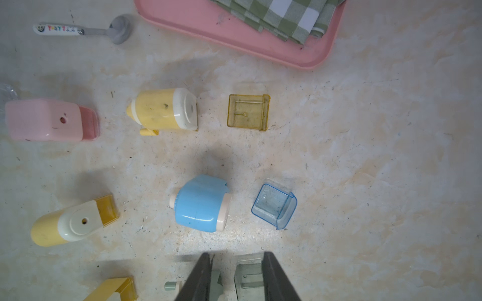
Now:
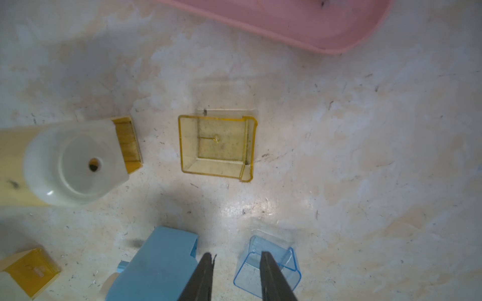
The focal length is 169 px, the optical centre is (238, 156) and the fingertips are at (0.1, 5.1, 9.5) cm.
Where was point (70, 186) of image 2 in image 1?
[186, 114]
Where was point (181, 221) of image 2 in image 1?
[216, 172]
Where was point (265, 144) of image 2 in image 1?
[273, 119]
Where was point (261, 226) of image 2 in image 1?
[270, 176]
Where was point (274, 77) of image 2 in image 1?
[278, 81]
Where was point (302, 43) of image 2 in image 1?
[292, 64]
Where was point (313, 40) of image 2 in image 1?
[297, 63]
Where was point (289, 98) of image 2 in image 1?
[286, 92]
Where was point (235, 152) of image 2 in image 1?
[256, 123]
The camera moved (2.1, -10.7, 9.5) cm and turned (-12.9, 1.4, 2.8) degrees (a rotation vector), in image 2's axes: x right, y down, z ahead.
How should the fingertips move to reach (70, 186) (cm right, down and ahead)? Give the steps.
Match in image 1: (186, 114)
Lens distortion: small, but non-square pixels can throw off triangulation
Estimated depth ≈ 9.2 cm
Right of the camera = (x - centre x) * depth / focal length = (70 - 238) * 9.2 / 169 = -9.1 cm
Down from the camera = (y - centre y) * depth / focal length = (186 - 156) * 9.2 / 169 = 1.6 cm
Offset = (right, down, depth) - fingertips = (-9.1, 1.6, 9.2) - (0.1, 5.1, 9.5) = (-9.2, -3.5, -0.3) cm
Between the fingers? no
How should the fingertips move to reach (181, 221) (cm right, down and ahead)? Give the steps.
Match in image 1: (216, 172)
Lens distortion: small
Without the rotation = (216, 172) rotated by (12.9, -1.4, -2.8) degrees = (212, 135)
Shift in y = 135 - 221 = -86 px
Pixels from centre = 135 - 156 = -21 px
Depth = (focal length * move down - pixels from centre * move ahead) / shift = (169 * (-10.7) - (-21) * 9.5) / (-86) = (-1808.3 - (-199.5)) / (-86) = -1608.8 / (-86) = 18.7 cm
Right of the camera ≈ -6.2 cm
Down from the camera ≈ 6.7 cm
Offset = (right, down, depth) - fingertips = (-6.2, 6.7, 18.7) - (0.1, 5.1, 9.5) = (-6.3, 1.6, 9.2) cm
Between the fingers? no
